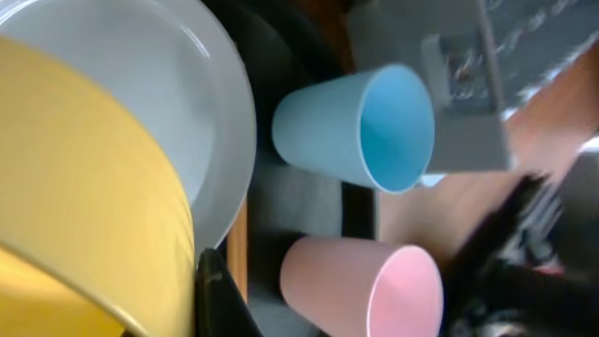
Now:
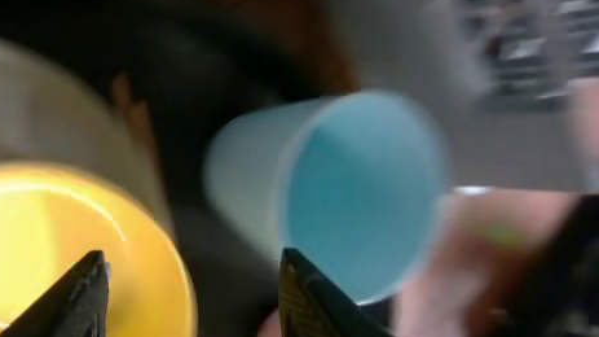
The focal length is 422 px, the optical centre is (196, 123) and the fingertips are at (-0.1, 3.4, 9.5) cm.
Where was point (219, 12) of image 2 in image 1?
[292, 8]
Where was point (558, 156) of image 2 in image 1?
[489, 147]
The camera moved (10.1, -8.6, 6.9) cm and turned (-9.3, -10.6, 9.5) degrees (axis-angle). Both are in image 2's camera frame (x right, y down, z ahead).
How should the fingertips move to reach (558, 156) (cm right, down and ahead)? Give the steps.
Same point in image 1: (489, 147)
Lens distortion: small
Corrected for the turn = (489, 147) rotated by (9.3, 10.6, -9.5) degrees = (623, 11)
Disparity in y = 11 - 156 = -145 px
Pixels from centre = 11 - 123 = -112 px
Depth = (focal length * move down - pixels from centre * move ahead) / disparity = (422 * (-8.6) - (-112) * 6.9) / (-145) = (-3629.2 - (-772.8)) / (-145) = -2856.4 / (-145) = 19.7 cm
Right of the camera ≈ 17.1 cm
Down from the camera ≈ 1.5 cm
Offset = (right, down, depth) - fingertips = (17.1, 1.5, 19.7) - (-0.1, 3.4, 9.5) = (17.2, -1.9, 10.2) cm
Would closing now pinch that exact spot? no
